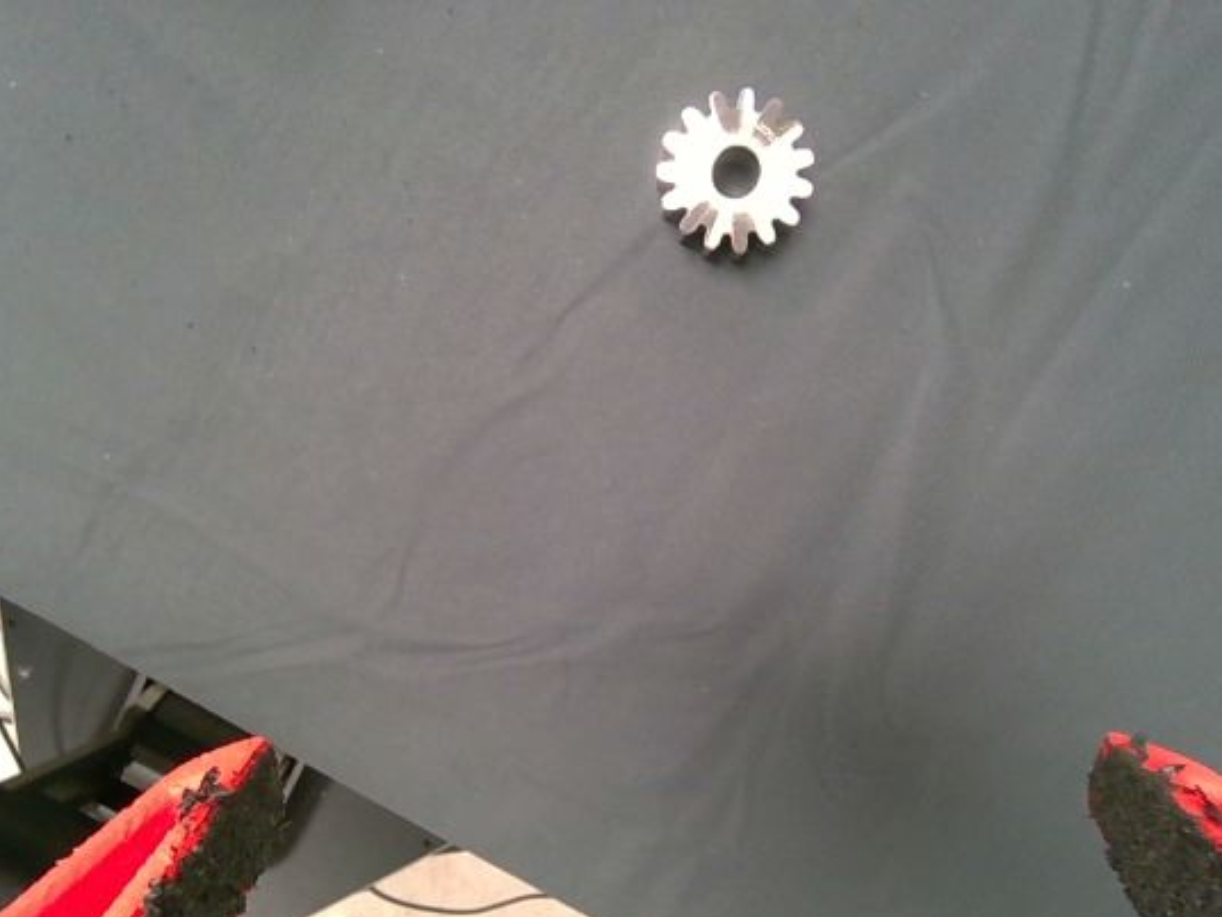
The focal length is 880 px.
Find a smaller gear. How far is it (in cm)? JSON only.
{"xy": [730, 169], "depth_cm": 29.7}
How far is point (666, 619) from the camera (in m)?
0.353
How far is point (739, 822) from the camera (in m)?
0.371
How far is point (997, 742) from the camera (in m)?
0.359
